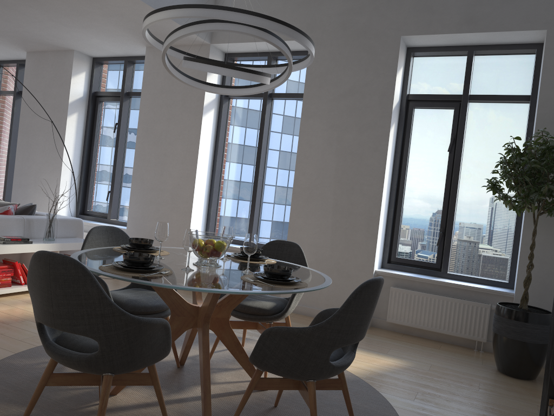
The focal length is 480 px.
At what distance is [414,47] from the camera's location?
16.9 feet

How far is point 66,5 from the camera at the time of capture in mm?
5071

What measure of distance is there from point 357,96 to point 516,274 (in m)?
2.34

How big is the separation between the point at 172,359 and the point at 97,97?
5.09m

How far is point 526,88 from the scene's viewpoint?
4790mm

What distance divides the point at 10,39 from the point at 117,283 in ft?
12.5

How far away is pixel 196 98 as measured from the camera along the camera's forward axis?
5901 mm

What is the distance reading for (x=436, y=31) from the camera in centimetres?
472

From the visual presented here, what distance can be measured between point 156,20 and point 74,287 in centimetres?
141

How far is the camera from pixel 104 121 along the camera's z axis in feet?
23.5

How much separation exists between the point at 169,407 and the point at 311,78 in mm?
3773

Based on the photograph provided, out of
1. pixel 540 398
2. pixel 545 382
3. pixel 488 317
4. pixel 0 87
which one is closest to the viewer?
pixel 545 382

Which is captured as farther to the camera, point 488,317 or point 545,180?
point 488,317

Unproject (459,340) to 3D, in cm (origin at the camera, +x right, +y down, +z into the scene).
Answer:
(177, 129, 467)

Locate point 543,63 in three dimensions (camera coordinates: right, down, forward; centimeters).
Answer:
(240, -130, 432)

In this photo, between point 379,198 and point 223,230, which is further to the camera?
point 379,198

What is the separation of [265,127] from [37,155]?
358 cm

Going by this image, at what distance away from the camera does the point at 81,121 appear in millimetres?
7061

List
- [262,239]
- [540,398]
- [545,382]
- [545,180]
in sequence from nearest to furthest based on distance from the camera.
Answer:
[545,382]
[540,398]
[545,180]
[262,239]

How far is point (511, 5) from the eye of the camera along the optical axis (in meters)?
4.45

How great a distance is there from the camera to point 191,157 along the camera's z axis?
5.90 meters

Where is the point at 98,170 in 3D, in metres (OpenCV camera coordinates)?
(-2.66, -0.55, 7.17)

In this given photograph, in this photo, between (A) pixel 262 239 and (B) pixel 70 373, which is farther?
(A) pixel 262 239
